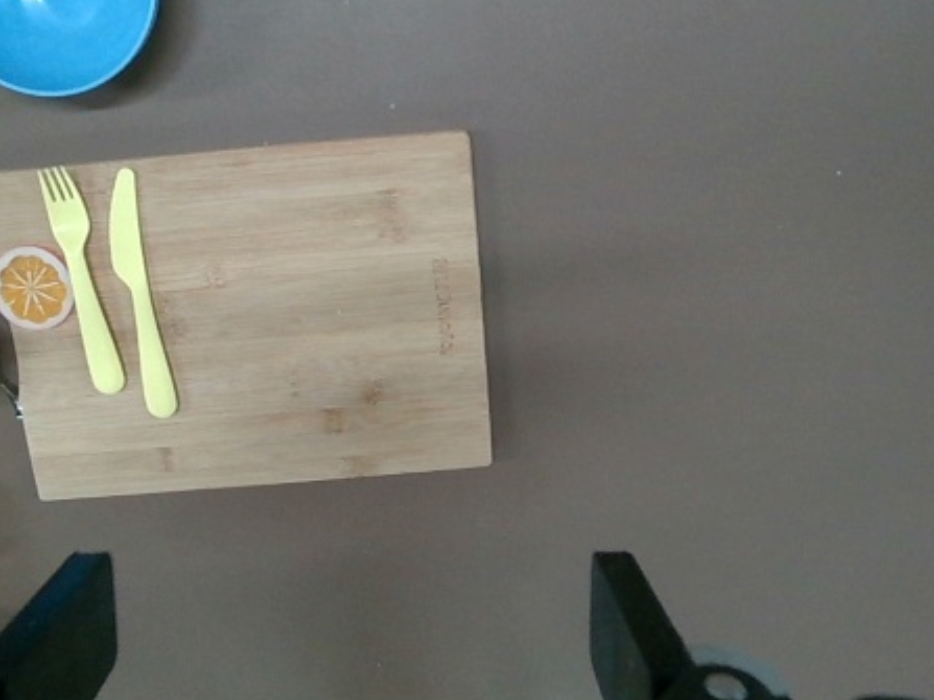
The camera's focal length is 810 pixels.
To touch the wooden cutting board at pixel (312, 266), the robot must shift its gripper 0.054m to the left, 0.027m up and 0.389m forward.
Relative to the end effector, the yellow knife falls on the left.
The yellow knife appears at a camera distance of 0.544m.
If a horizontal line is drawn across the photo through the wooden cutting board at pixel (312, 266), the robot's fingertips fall below it.
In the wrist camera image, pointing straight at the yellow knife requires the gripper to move up.
